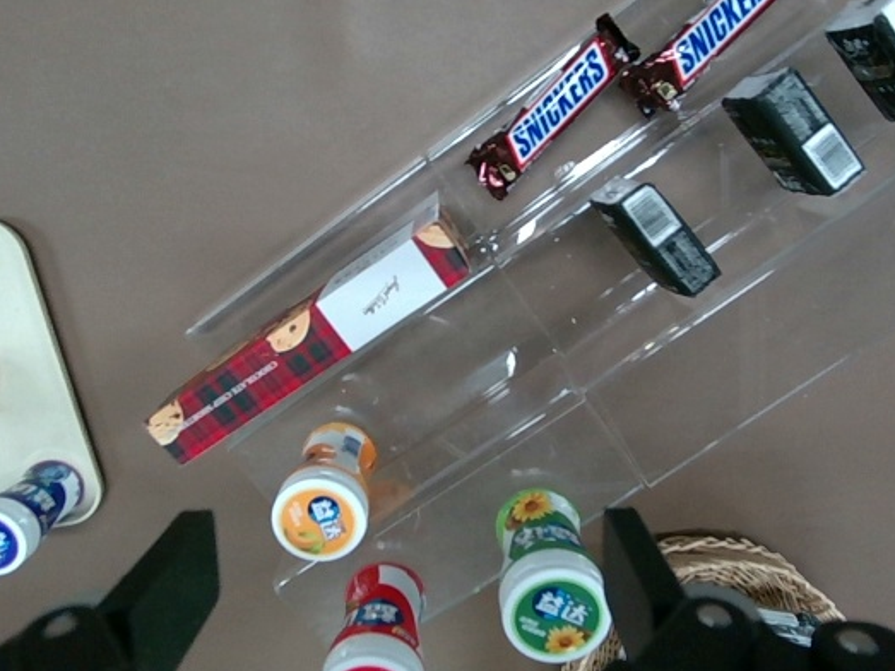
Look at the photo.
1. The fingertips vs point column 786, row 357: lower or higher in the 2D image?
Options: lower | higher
lower
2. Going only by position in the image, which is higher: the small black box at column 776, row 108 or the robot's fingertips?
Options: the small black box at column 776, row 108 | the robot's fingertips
the small black box at column 776, row 108
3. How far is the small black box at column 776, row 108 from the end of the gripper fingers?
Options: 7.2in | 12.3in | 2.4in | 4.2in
12.3in
